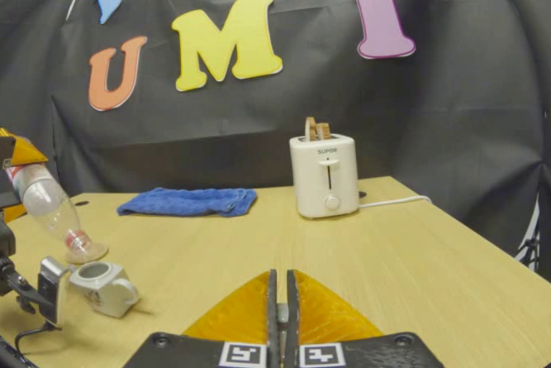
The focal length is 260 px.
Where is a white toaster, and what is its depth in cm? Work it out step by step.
Location: (324, 174)
Endpoints: (293, 178), (356, 172)
Span in the image = sqrt((356 - 293)**2 + (178 - 172)**2) = 63 px
Physical span ~ 12.3 cm
Depth = focal length * physical span / span in the image = 260 * 12.3 / 63 = 50.8 cm
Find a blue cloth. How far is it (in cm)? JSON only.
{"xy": [187, 201], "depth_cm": 64.7}
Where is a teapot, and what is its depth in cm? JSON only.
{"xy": [105, 286], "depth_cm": 19.2}
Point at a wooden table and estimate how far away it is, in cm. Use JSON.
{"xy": [415, 282], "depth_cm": 24.9}
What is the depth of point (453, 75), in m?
0.580
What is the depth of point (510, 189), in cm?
54.0
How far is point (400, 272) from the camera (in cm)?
27.8
